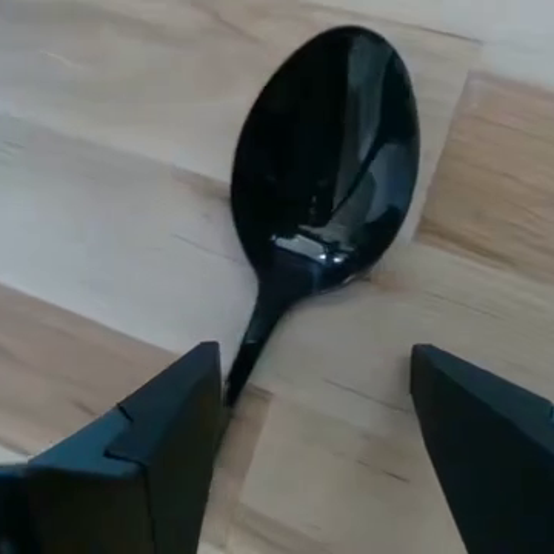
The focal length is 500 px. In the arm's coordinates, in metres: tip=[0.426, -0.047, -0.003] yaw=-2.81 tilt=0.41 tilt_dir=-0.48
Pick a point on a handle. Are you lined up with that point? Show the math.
Handle: pixel (246, 347)
Going straight down, the gripper lands at: (335, 359)
Offset right in the picture ≈ -0.020 m
Offset up in the picture ≈ 0.003 m
Picture right, in the arm's axes = (cos(yaw), sin(yaw)) = (cos(-2.81), sin(-2.81)) = (-0.946, -0.326)
Picture up, in the arm's axes = (-sin(yaw), cos(yaw)) = (0.326, -0.946)
Move = offset right · picture right + offset up · picture up = -0.020 · (-0.946, -0.326) + 0.003 · (0.326, -0.946) = (0.020, 0.004) m
Target = tip + move = (0.426, -0.047) + (0.020, 0.004) = (0.446, -0.043) m
Distance to move = √(0.020² + 0.004²) = 0.02040 m
Lined up (within 0.02 m)? 0.02040 ≥ 0.02, so no
